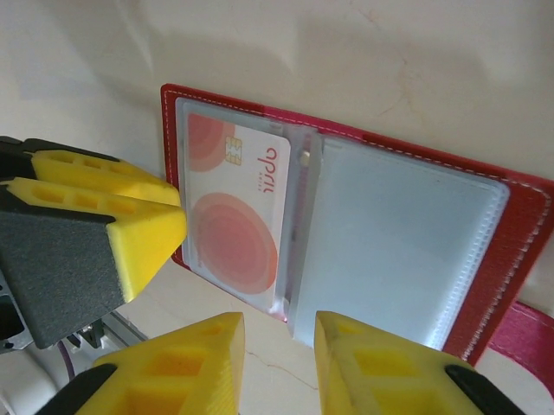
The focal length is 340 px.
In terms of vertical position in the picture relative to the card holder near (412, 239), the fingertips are further down.
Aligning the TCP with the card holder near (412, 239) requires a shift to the right.
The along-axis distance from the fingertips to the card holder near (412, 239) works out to 2.3cm.
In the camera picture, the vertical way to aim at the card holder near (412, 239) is up.
